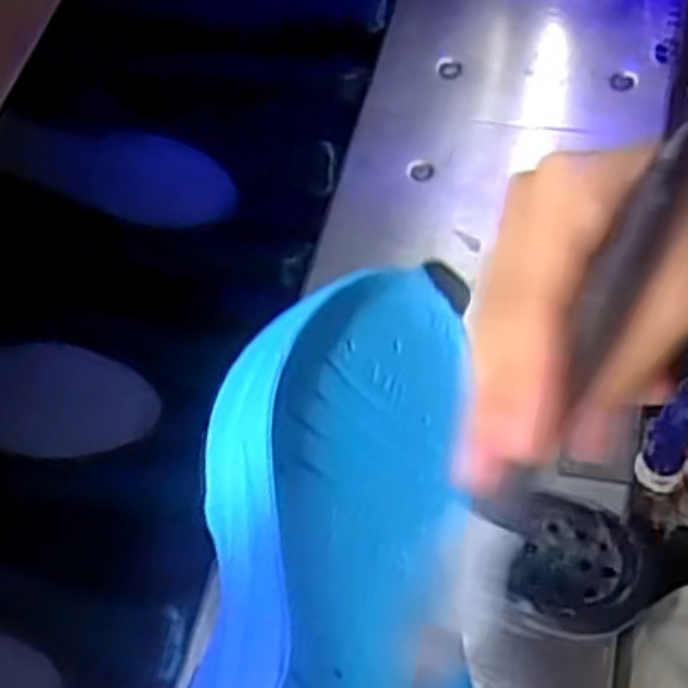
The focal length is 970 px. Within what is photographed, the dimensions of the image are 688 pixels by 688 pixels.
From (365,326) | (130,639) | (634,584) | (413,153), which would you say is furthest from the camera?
(413,153)

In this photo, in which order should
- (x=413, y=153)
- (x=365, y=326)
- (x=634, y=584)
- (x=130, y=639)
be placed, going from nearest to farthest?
(x=365, y=326)
(x=634, y=584)
(x=130, y=639)
(x=413, y=153)

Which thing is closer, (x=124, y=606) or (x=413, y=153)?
(x=124, y=606)

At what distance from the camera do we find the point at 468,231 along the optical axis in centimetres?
68.3

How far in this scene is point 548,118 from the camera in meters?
0.738

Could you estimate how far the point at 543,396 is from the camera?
235mm

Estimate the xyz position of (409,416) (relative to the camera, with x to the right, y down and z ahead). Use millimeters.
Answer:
(25, 26, 351)

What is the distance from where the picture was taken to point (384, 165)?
2.432ft

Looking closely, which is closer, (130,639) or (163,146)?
(130,639)

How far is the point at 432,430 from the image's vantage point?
354 millimetres

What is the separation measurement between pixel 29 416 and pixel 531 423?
51.7 cm

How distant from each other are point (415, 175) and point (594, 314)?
1.624ft

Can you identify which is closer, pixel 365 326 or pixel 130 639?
pixel 365 326

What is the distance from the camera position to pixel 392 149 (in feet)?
2.452

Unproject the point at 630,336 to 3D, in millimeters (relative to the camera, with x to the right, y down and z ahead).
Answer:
(77, -2, 249)

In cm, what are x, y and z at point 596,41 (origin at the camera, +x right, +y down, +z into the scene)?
(20.9, -24.8, 77.1)

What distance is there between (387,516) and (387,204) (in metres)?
0.422

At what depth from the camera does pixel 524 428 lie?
23.6cm

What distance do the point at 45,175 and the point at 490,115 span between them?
13.40 inches

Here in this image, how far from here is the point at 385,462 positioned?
1.084 ft

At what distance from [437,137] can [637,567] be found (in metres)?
0.373

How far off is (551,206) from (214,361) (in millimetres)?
505

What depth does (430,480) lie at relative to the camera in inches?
13.41
